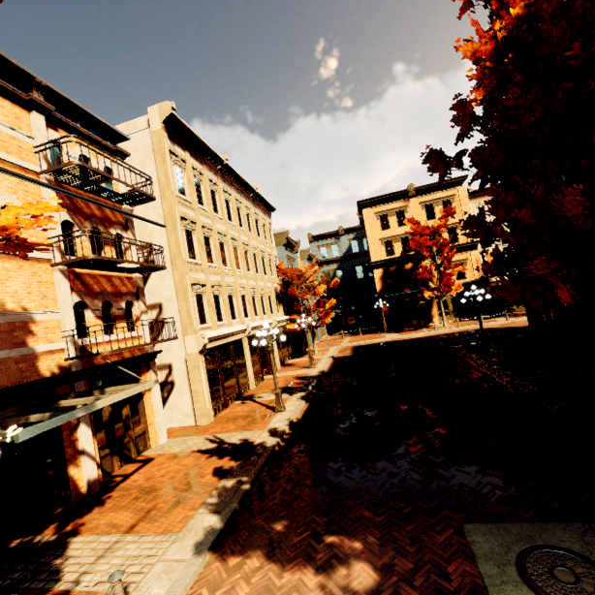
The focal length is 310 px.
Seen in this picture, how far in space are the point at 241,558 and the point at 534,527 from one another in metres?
4.90

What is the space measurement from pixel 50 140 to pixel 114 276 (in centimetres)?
426

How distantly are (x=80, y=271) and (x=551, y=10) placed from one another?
511 inches

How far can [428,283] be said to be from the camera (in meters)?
30.6

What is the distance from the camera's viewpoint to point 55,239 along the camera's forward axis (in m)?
8.94

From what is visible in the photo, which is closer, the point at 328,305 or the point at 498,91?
the point at 498,91

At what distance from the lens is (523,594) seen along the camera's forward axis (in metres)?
3.93

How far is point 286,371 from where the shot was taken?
2144 cm

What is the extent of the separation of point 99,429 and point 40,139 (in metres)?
8.74

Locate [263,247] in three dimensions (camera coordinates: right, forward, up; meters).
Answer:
(-2.65, 24.35, 3.92)

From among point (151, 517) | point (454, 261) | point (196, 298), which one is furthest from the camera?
point (454, 261)

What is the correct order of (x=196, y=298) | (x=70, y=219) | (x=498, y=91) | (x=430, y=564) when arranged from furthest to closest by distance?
(x=196, y=298) → (x=70, y=219) → (x=498, y=91) → (x=430, y=564)

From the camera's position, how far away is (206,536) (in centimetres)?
595

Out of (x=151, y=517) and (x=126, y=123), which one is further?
(x=126, y=123)

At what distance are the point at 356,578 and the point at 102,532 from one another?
5.62m

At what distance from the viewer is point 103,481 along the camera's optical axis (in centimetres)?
931

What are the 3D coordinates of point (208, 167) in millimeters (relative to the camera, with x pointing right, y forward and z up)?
(-4889, 17333, 7237)

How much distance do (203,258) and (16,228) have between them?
11720mm

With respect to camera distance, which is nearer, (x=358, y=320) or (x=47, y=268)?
(x=47, y=268)

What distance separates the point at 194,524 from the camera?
21.0 feet

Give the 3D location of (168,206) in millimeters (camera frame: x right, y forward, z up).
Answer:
(-5498, 13355, 3871)

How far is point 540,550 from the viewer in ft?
14.7

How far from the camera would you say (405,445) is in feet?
27.5
